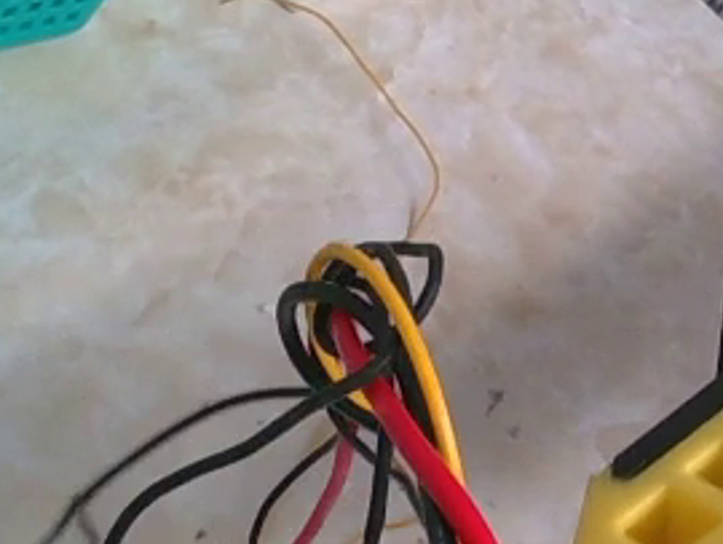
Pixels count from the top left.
1. From where this photo was taken, how far away is the surface at (178,451)? I need it in cm. Round it.
38 centimeters
2. How much is the distance from the surface at (279,180) to the surface at (585,156)? I need it in cm. Round it.
18 centimeters
3. I'd like the distance from the camera to the surface at (279,180). I need it in cm. Round it.
47 centimeters
4. Range to the surface at (721,486)? I need it in cm. Round it.
13 centimeters
5. Along the viewing direction, how far away is the surface at (585,156)? I need it in cm. Round it.
56 centimeters
6. Can you tell how far the surface at (204,247) is from the camera? I need it in cm. Round it.
43 centimeters
7. Compute the depth of the surface at (12,17) in camera coordinates. I need it in cm. Round it.
42 centimeters
